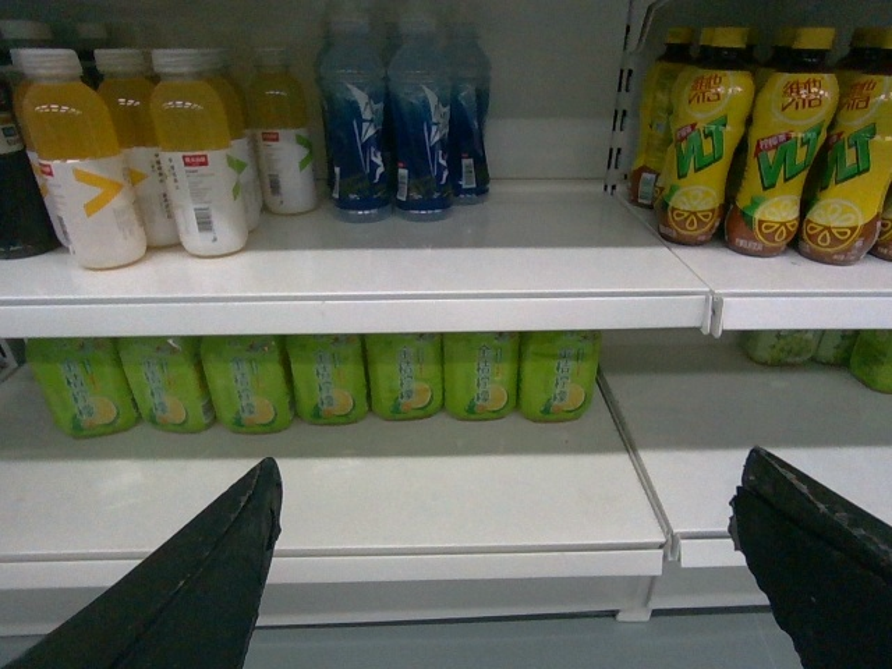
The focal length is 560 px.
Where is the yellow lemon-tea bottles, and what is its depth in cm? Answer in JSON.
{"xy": [767, 155], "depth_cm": 53.0}
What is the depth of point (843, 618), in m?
0.075
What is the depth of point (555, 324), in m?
0.500
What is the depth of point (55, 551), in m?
0.579
